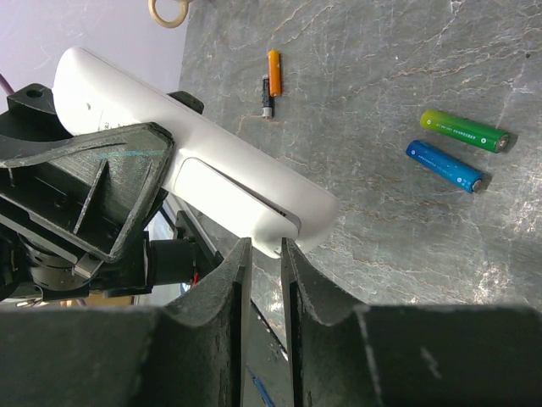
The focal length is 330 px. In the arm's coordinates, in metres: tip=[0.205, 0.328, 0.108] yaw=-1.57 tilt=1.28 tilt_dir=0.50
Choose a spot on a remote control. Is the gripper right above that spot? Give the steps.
Remote control: at (195, 161)
Where the gripper would land: (266, 244)
Error right in the image ≈ -0.005 m
Error up in the image ≈ 0.035 m
Image right, in the arm's axes = (cos(yaw), sin(yaw)) = (cos(-1.57), sin(-1.57)) = (0.001, -1.000)
Image up, in the arm's axes = (-sin(yaw), cos(yaw)) = (1.000, 0.001)
Move = error right * image right + error up * image up = -0.005 * (0.001, -1.000) + 0.035 * (1.000, 0.001) = (0.035, 0.005) m
New position = tip + move = (0.205, 0.328) + (0.035, 0.005) = (0.240, 0.333) m
Length of the move = sqrt(0.035^2 + 0.005^2) = 0.035 m
Lined up (within 0.02 m)? 0.035 >= 0.02, so no
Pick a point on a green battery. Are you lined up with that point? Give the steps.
Green battery: at (464, 131)
Where the gripper would land: (266, 244)
Error right in the image ≈ 0.049 m
Error up in the image ≈ 0.054 m
Image right, in the arm's axes = (cos(yaw), sin(yaw)) = (cos(-1.57), sin(-1.57)) = (0.001, -1.000)
Image up, in the arm's axes = (-sin(yaw), cos(yaw)) = (1.000, 0.001)
Move = error right * image right + error up * image up = 0.049 * (0.001, -1.000) + 0.054 * (1.000, 0.001) = (0.054, -0.049) m
New position = tip + move = (0.205, 0.328) + (0.054, -0.049) = (0.259, 0.279) m
Length of the move = sqrt(0.054^2 + (-0.049)^2) = 0.073 m
Lined up (within 0.02 m)? 0.073 >= 0.02, so no
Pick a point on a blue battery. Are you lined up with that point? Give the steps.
Blue battery: at (444, 165)
Where the gripper would land: (266, 244)
Error right in the image ≈ 0.037 m
Error up in the image ≈ 0.039 m
Image right, in the arm's axes = (cos(yaw), sin(yaw)) = (cos(-1.57), sin(-1.57)) = (0.001, -1.000)
Image up, in the arm's axes = (-sin(yaw), cos(yaw)) = (1.000, 0.001)
Move = error right * image right + error up * image up = 0.037 * (0.001, -1.000) + 0.039 * (1.000, 0.001) = (0.039, -0.037) m
New position = tip + move = (0.205, 0.328) + (0.039, -0.037) = (0.244, 0.291) m
Length of the move = sqrt(0.039^2 + (-0.037)^2) = 0.054 m
Lined up (within 0.02 m)? 0.054 >= 0.02, so no
